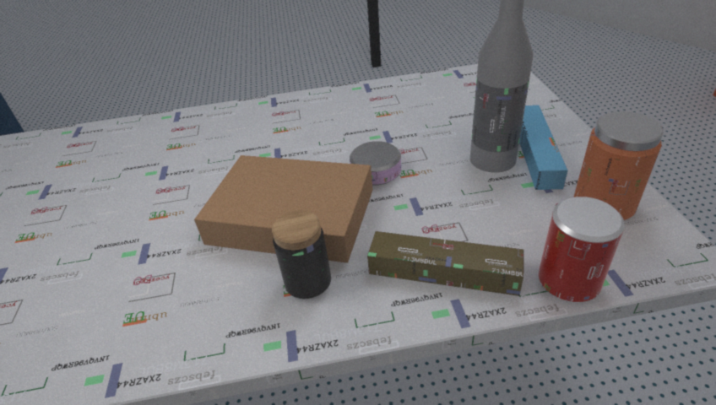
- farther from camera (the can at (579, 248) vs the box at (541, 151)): the box
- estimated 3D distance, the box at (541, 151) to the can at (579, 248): 27 cm
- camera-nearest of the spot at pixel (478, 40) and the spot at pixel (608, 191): the spot at pixel (608, 191)
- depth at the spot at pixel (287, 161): 77 cm
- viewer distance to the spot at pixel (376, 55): 253 cm
